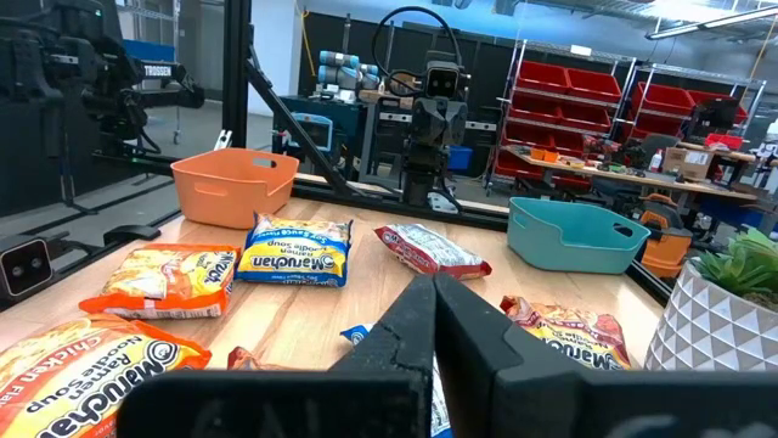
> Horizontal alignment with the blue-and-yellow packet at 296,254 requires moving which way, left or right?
left
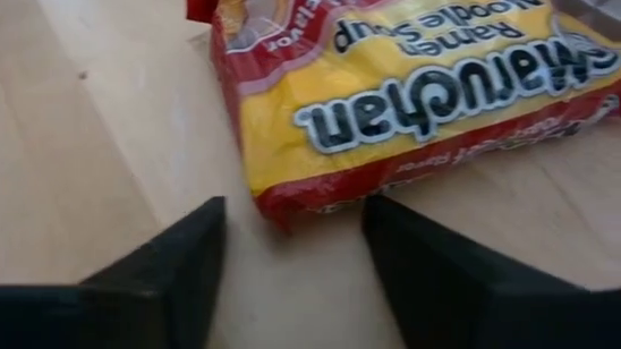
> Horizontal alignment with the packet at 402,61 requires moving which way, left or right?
right
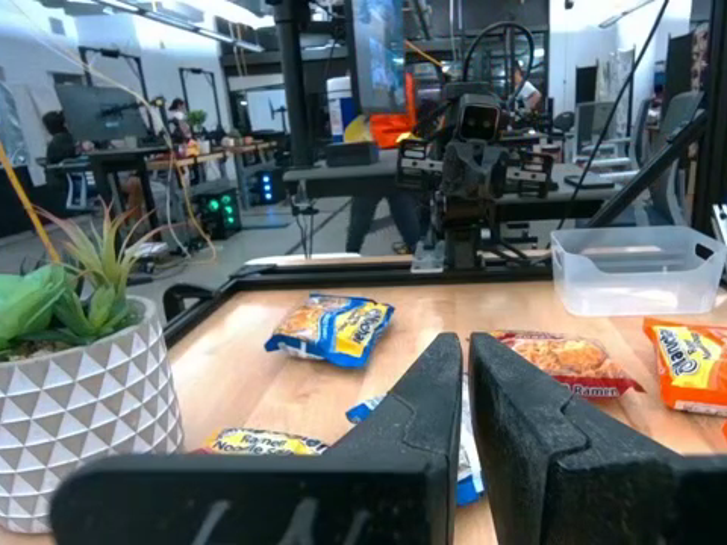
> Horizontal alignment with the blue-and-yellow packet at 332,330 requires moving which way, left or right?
left
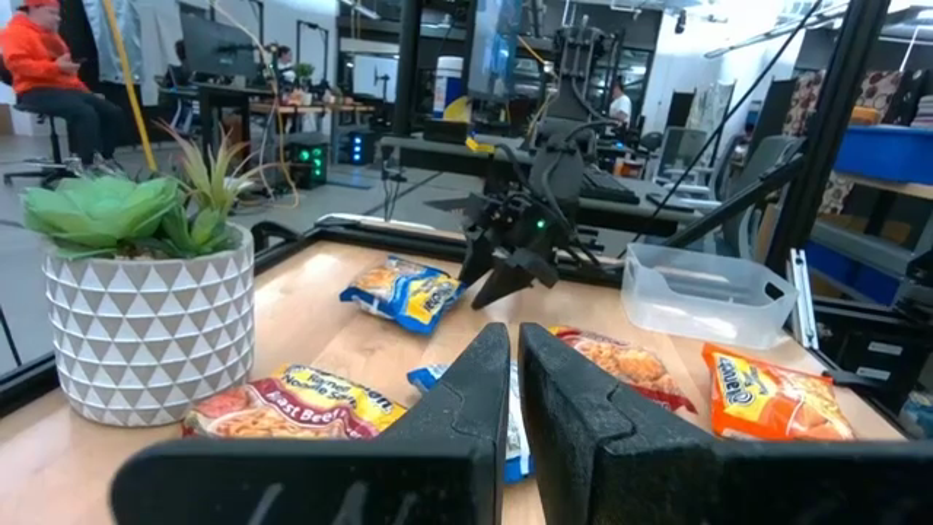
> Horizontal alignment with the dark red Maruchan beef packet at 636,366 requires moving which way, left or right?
right
